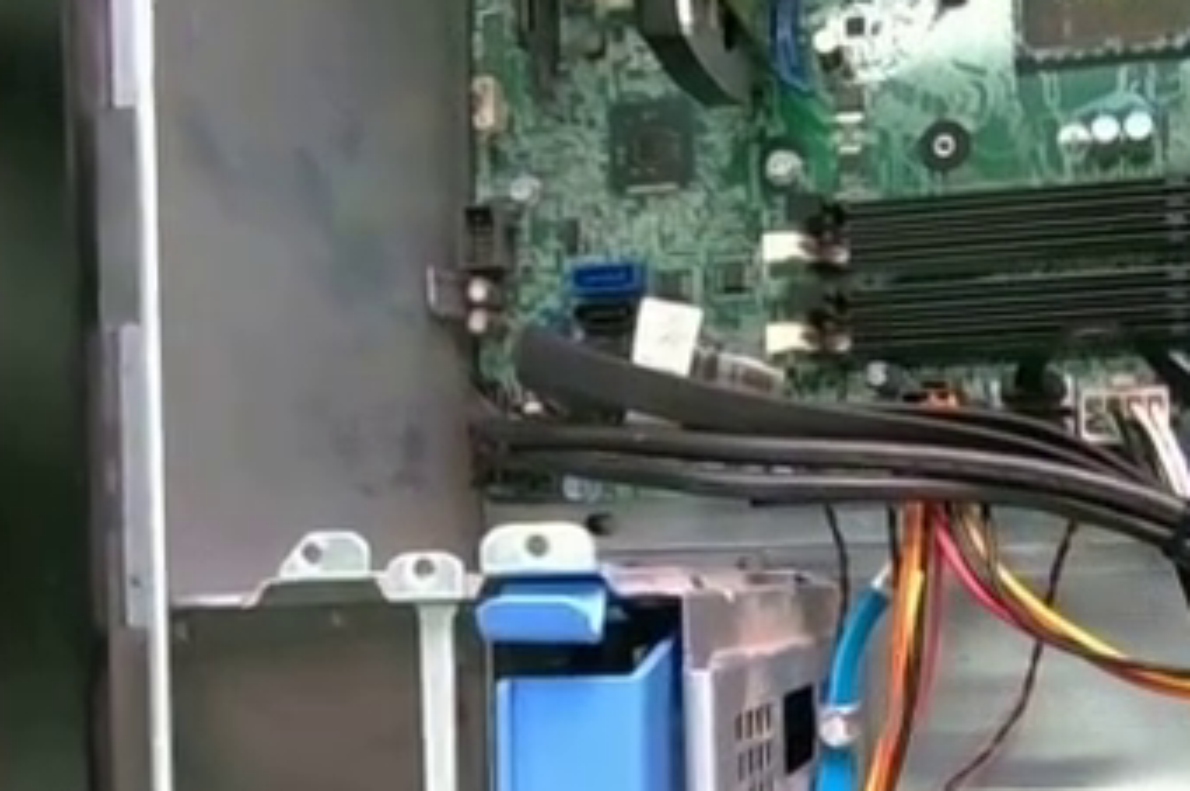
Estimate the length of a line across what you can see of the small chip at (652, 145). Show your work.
Actual size ≈ 2.2 cm
Edges: (652, 103), (652, 190)
Apparent size = 190 - 103 = 87 px
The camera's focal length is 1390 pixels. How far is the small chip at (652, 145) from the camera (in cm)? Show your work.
Depth = focal length * actual size / apparent size = 1390 * 2.2 / 87 = 35.1 cm
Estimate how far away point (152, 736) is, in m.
0.202
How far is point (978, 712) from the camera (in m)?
0.341
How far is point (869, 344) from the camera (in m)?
0.320
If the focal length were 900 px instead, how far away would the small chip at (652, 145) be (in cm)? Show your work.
Depth = focal length * actual size / apparent size = 900 * 2.2 / 87 = 22.8 cm
